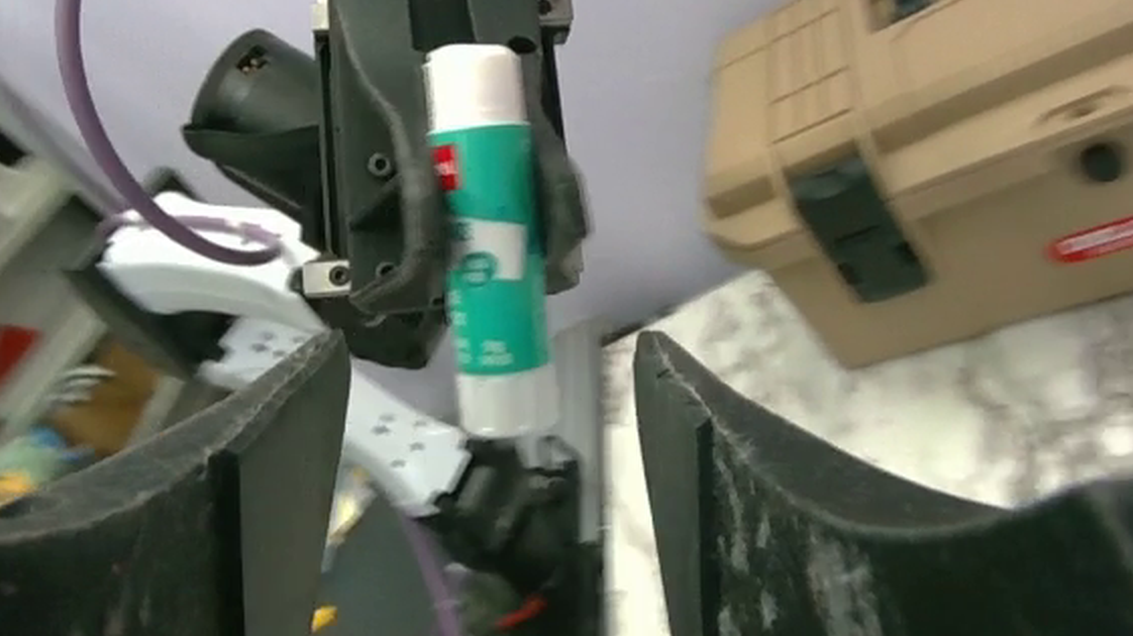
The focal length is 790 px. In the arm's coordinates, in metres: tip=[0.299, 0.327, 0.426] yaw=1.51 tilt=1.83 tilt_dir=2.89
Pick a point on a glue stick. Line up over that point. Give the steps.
Glue stick: pixel (481, 136)
Where the gripper would land: (490, 347)
Error right in the picture ≈ 0.020 m
Error up in the picture ≈ 0.019 m
Picture right, in the arm's axes = (cos(yaw), sin(yaw)) = (cos(1.51), sin(1.51)) = (0.061, 0.998)
Picture up, in the arm's axes = (-sin(yaw), cos(yaw)) = (-0.998, 0.061)
Move = error right × picture right + error up × picture up = 0.020 × (0.061, 0.998) + 0.019 × (-0.998, 0.061) = (-0.018, 0.021) m
New position = tip + move = (0.299, 0.327) + (-0.018, 0.021) = (0.281, 0.348) m
Distance to move = √((-0.018)² + 0.021²) = 0.028 m
Already lined up (within 0.02 m)? 0.028 ≥ 0.02, so no
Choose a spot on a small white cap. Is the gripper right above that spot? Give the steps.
Small white cap: pixel (471, 81)
Where the gripper would land: (490, 347)
Error right in the picture ≈ 0.023 m, ignoring height (the point only appears left of the landing spot because of the viewpoint)
Error up in the picture ≈ 0.025 m
Picture right, in the arm's axes = (cos(yaw), sin(yaw)) = (cos(1.51), sin(1.51)) = (0.061, 0.998)
Picture up, in the arm's axes = (-sin(yaw), cos(yaw)) = (-0.998, 0.061)
Move = error right × picture right + error up × picture up = 0.023 × (0.061, 0.998) + 0.025 × (-0.998, 0.061) = (-0.024, 0.024) m
New position = tip + move = (0.299, 0.327) + (-0.024, 0.024) = (0.275, 0.351) m
Distance to move = √((-0.024)² + 0.024²) = 0.034 m
Lined up (within 0.02 m)? 0.034 ≥ 0.02, so no
